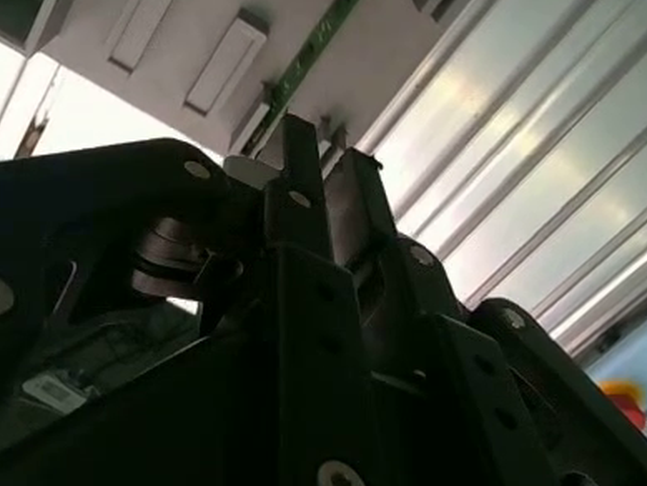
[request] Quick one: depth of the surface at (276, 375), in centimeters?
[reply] Its depth is about 7.9 centimeters.
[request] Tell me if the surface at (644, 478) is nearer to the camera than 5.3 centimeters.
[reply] no
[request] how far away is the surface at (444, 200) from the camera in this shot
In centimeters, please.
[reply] It's 38.4 centimeters away.
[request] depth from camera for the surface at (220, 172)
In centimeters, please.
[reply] Estimated at 11.7 centimeters.
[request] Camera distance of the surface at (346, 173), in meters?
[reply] The depth is 0.155 meters.
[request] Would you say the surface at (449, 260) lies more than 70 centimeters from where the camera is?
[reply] no
